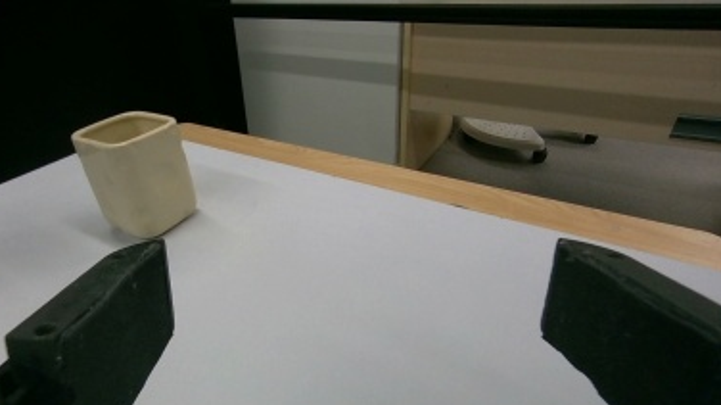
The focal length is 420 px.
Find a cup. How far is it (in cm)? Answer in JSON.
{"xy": [127, 146], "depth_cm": 36.7}
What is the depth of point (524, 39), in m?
1.222
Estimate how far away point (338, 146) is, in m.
1.733
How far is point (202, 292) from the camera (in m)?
0.357
